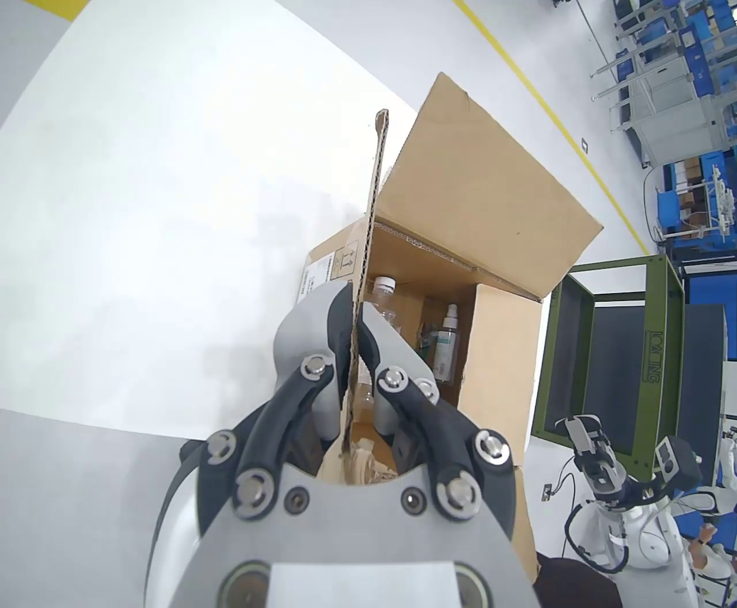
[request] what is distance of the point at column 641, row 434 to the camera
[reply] About 28.7 inches
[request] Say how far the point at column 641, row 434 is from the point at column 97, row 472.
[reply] About 47.8 inches
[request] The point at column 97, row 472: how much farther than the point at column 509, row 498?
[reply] About 8.5 inches
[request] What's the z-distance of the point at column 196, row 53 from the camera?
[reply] About 12.5 inches
